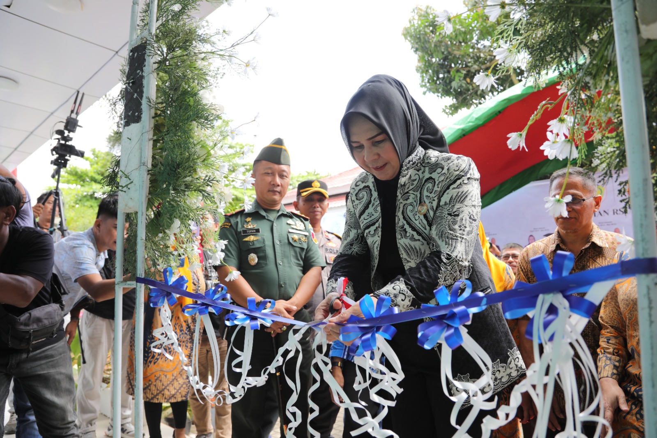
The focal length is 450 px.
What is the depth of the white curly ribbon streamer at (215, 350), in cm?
178.6
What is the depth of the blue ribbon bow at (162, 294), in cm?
186.9
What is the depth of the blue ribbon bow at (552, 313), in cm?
91.0
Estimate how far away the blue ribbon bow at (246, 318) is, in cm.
160.8
